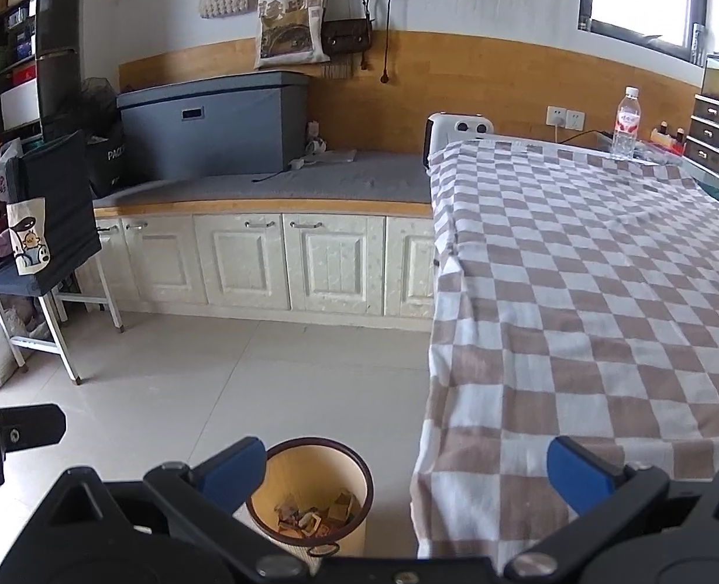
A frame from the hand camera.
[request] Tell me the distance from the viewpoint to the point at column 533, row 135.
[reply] 1.694 m.
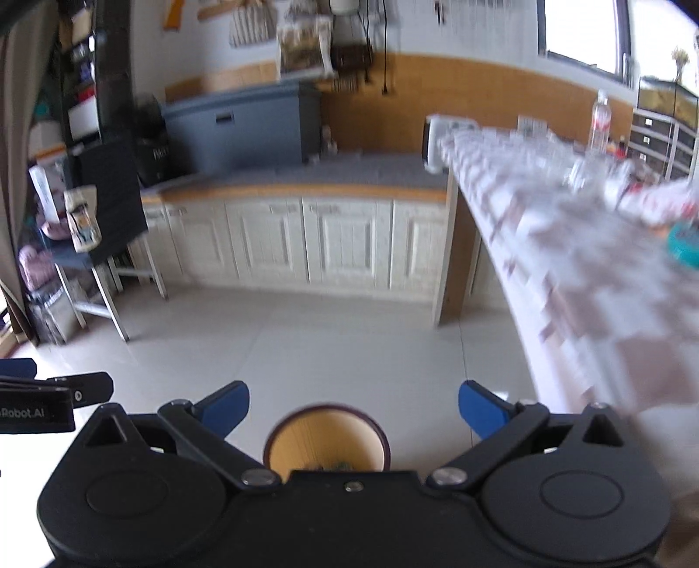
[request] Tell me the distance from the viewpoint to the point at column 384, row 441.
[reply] 0.588 m.
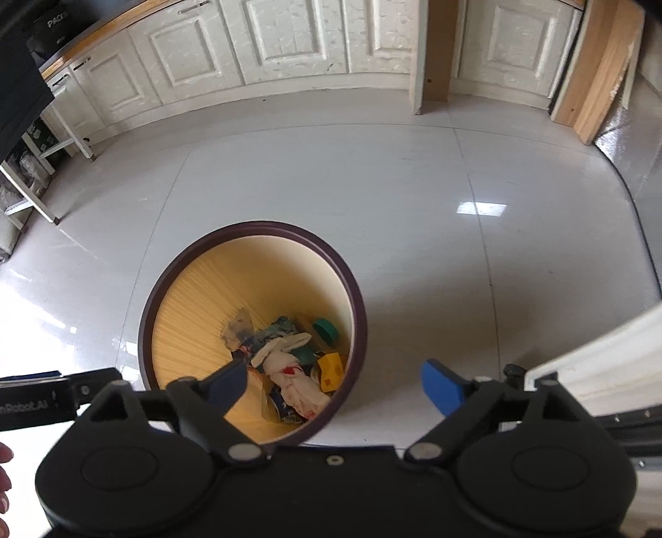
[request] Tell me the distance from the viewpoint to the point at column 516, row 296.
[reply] 0.532 m.
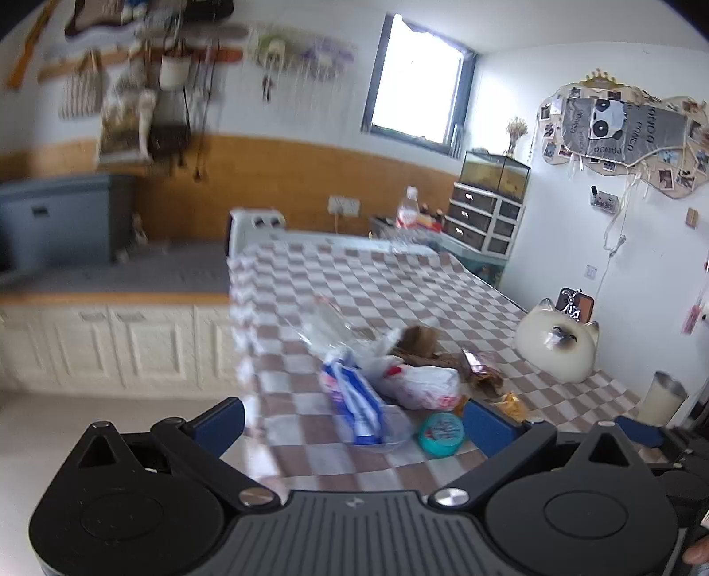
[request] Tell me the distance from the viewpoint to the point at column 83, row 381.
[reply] 1.056 m.
